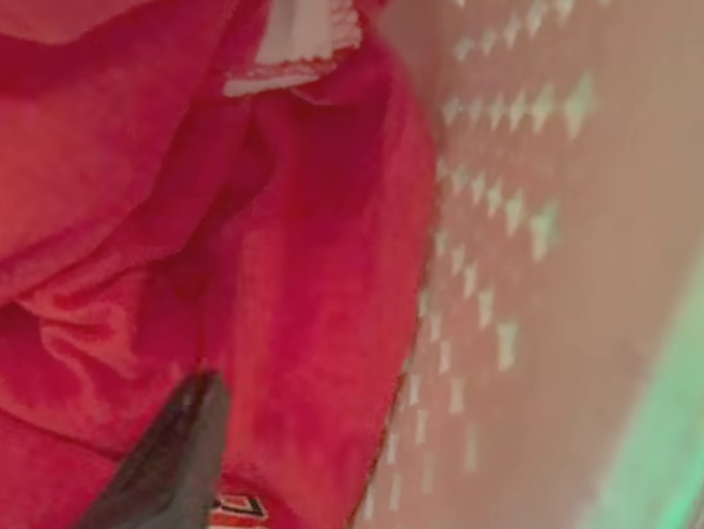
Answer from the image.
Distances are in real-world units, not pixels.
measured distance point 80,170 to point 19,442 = 60 mm.
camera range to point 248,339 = 140 mm.
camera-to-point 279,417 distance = 141 mm.
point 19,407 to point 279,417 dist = 50 mm.
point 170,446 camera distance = 88 mm.
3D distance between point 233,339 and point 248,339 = 3 mm.
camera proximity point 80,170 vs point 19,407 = Point 80,170.
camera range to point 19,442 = 143 mm.
